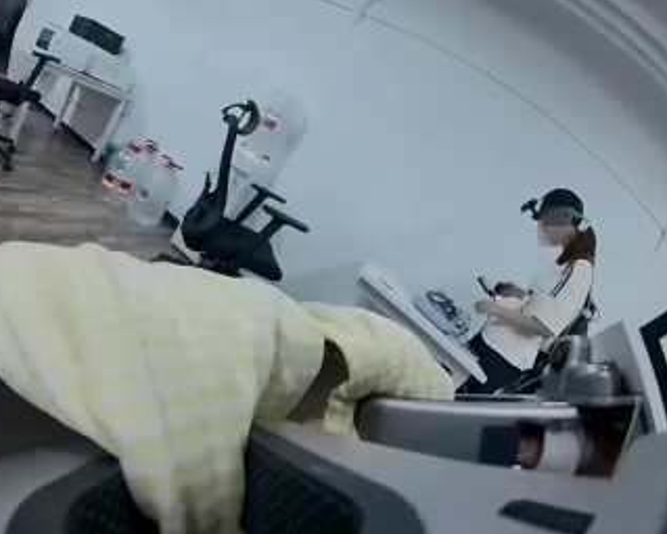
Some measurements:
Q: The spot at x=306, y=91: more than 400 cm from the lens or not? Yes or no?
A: No
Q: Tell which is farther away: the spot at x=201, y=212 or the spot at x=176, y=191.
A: The spot at x=176, y=191
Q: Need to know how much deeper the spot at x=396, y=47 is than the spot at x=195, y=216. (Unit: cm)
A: 52 cm
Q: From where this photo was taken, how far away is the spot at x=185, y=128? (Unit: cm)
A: 221 cm
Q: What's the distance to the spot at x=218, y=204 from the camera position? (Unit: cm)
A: 142 cm
